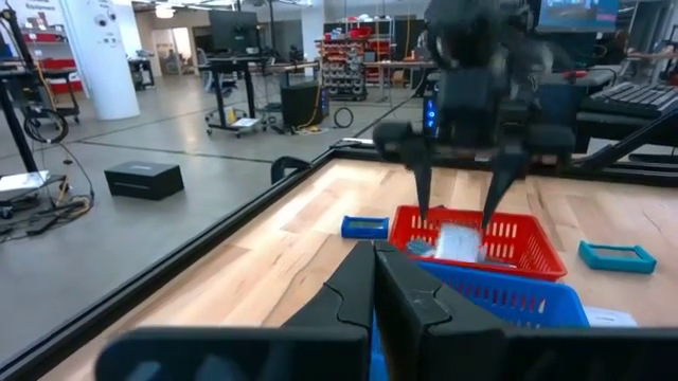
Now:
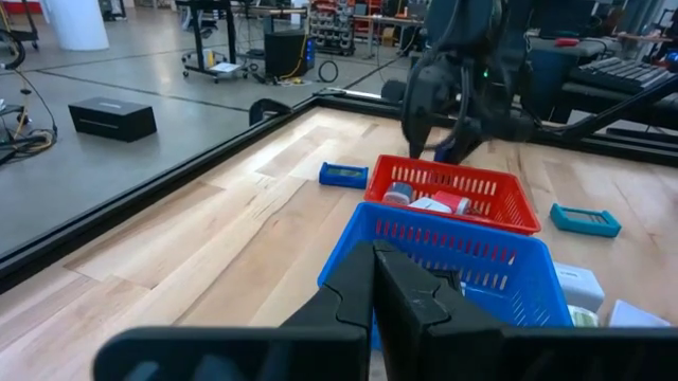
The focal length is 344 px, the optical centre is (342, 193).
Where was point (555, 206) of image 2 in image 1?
[583, 244]
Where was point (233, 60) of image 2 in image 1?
[253, 115]
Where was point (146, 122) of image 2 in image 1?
[174, 180]
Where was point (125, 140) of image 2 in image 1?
[155, 199]
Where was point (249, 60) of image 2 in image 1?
[267, 114]
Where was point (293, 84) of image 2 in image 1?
[311, 132]
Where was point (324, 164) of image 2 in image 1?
[345, 217]
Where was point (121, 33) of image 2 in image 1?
[151, 100]
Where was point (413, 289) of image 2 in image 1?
on the gripper
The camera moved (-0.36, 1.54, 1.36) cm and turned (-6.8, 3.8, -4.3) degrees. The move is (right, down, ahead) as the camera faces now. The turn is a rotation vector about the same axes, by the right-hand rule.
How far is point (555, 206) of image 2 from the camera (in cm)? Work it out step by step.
Same point in image 1: (583, 244)
Lens distortion: small
With the camera's turn undone = (583, 244) rotated by (6.8, -3.8, 4.3) degrees = (545, 218)
Parallax in y = 218 - 206 = 12 px
Pixels from centre = 218 - 193 = 25 px
Depth = (focal length * move down - pixels from centre * move ahead) / parallax = (344 * 1.54 - 25 * 1.36) / 12 = (529.76 - 34) / 12 = 495.76 / 12 = 41.3 cm
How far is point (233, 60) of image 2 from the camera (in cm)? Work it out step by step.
Same point in image 1: (253, 115)
Lens distortion: small
With the camera's turn undone = (253, 115) rotated by (6.8, -3.8, 4.3) degrees = (233, 61)
Parallax in y = 61 - 60 = 1 px, too small to triangulate
Estimated depth ≈ 454.4 cm
